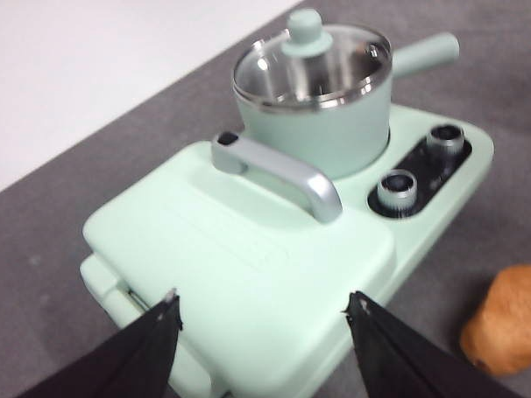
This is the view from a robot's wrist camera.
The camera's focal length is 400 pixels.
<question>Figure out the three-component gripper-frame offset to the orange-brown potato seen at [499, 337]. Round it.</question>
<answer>6 in to the right / 4 in down / 5 in forward</answer>
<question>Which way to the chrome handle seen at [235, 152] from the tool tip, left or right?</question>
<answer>Left</answer>
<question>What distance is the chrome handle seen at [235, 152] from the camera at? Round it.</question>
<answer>14 in</answer>
